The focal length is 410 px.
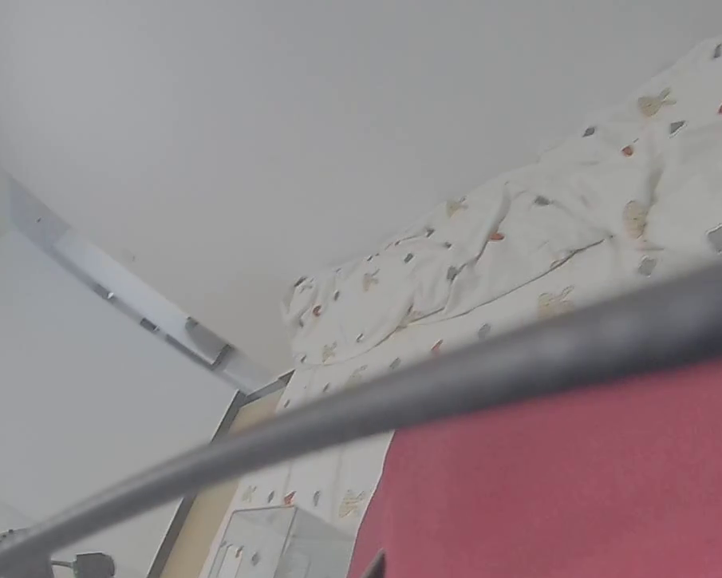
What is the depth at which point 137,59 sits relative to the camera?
1282mm

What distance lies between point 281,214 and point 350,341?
0.59m

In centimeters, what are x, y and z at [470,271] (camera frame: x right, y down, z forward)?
(23.6, -3.9, 88.4)

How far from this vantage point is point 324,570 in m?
0.60

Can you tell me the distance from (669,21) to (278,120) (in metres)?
1.11

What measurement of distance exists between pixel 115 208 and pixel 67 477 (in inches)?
75.17

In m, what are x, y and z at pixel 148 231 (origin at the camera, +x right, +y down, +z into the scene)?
(-1.049, -0.294, 1.979)

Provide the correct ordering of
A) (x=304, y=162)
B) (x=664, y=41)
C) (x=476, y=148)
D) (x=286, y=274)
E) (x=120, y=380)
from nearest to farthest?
(x=664, y=41) → (x=476, y=148) → (x=304, y=162) → (x=286, y=274) → (x=120, y=380)

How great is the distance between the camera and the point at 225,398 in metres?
3.50

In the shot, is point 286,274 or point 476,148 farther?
point 286,274

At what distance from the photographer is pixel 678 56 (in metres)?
0.70

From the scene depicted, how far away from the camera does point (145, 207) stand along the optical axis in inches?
72.76

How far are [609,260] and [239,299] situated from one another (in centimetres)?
180.2

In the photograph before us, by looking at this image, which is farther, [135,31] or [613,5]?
[135,31]

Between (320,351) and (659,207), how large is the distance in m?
1.10

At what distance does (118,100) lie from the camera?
143.8cm

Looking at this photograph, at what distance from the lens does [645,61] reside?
0.75 meters

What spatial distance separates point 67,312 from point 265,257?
218.8cm

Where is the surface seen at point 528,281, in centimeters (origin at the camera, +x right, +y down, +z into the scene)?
(32.6, -1.9, 77.0)

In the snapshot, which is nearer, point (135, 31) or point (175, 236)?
point (135, 31)

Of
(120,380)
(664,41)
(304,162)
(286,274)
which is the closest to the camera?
(664,41)

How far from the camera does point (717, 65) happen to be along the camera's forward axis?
560 millimetres

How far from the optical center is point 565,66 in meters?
0.84
